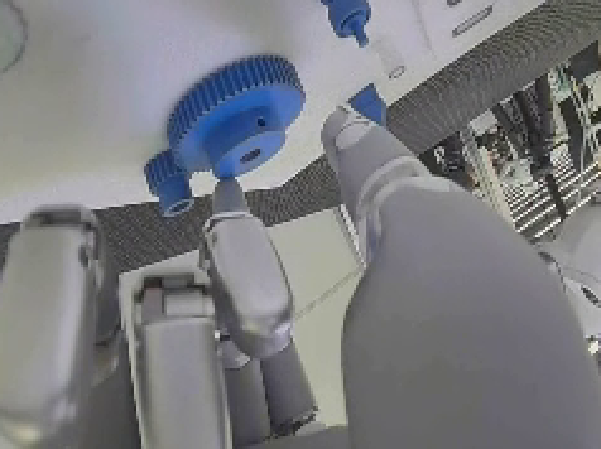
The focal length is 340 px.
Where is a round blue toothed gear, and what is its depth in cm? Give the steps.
Pixel: (238, 117)
Endpoints: (177, 157), (297, 78)
Size in the image = √((297 - 177)² + (157 - 78)²) = 144 px
True size ≈ 5.4 cm
Depth = focal length × true size / size in the image = 340 × 5.4 / 144 = 12.8 cm
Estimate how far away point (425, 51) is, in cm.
18.9
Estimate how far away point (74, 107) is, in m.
0.084
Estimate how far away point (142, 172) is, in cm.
14.7
